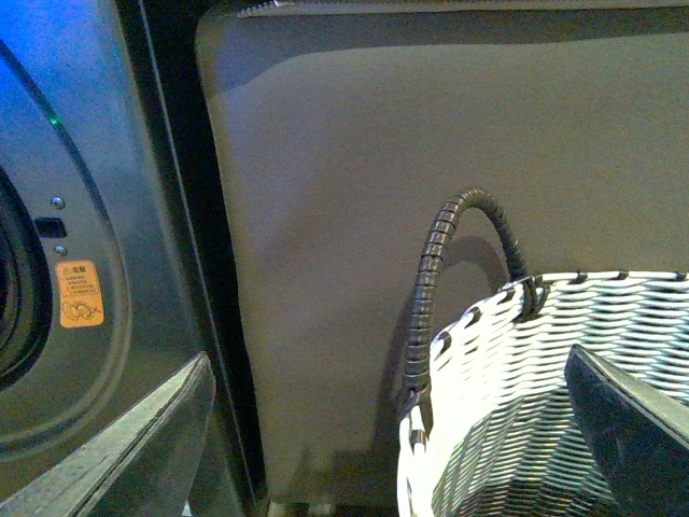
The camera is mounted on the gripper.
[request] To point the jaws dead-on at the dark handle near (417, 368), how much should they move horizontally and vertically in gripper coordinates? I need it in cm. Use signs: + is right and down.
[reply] (+2.5, +7.0)
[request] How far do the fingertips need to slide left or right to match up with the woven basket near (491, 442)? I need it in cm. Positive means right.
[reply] +11.4
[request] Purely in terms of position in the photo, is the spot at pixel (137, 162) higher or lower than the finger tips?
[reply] higher
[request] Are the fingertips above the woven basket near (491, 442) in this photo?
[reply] yes
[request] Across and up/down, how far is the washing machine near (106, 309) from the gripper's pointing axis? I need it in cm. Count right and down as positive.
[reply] (-19.3, +12.6)
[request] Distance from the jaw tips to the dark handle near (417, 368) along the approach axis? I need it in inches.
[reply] 2.7
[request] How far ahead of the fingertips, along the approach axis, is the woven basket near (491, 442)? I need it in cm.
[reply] 15.9
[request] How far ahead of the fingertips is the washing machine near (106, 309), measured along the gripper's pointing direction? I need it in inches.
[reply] 7.5
